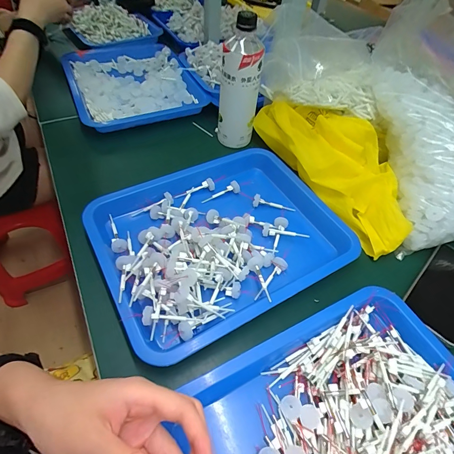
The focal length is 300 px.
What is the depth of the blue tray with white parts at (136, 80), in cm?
67.6
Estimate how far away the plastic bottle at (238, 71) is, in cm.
51.9
